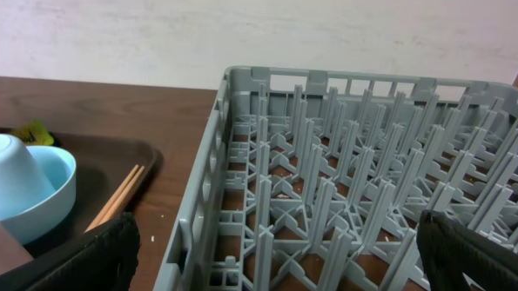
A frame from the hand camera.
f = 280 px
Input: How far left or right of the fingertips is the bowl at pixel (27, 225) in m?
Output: left by 0.218
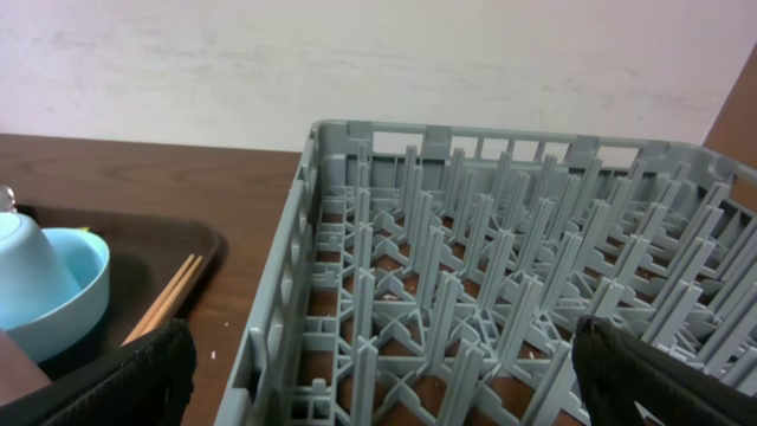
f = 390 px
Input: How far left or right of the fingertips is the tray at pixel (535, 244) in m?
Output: right by 0.148
